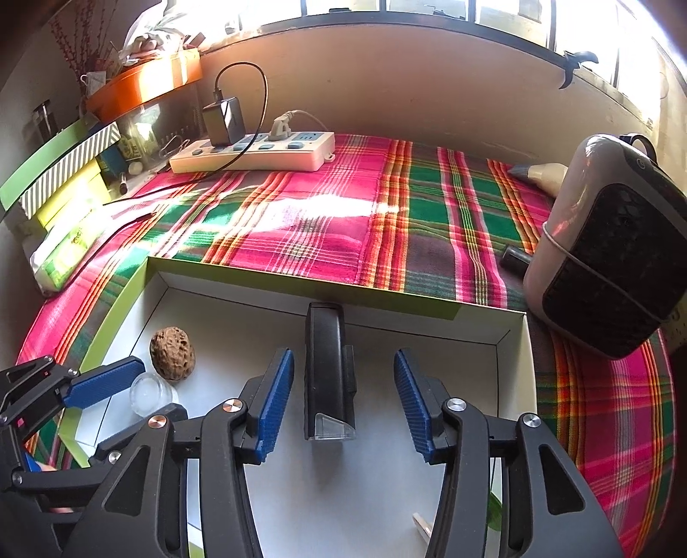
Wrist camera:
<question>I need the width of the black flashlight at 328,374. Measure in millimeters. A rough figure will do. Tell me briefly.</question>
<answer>Just about 22 mm.</answer>
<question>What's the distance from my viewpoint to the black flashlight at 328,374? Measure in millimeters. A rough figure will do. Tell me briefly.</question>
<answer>The black flashlight at 328,374 sits about 108 mm away.</answer>
